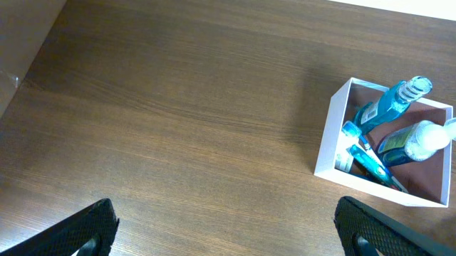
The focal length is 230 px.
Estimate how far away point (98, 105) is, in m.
0.532
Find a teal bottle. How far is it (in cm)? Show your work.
Pixel: (382, 111)
Endpoints: (359, 127), (427, 80)
Size in pixels = √((427 - 359)² + (127 - 80)²) = 83 px
Real size ≈ 14.9 cm
Depth = focal length · real size / size in pixels = 230 · 14.9 / 83 = 41.3 cm
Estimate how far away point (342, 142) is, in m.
0.476
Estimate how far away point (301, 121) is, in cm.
51.9
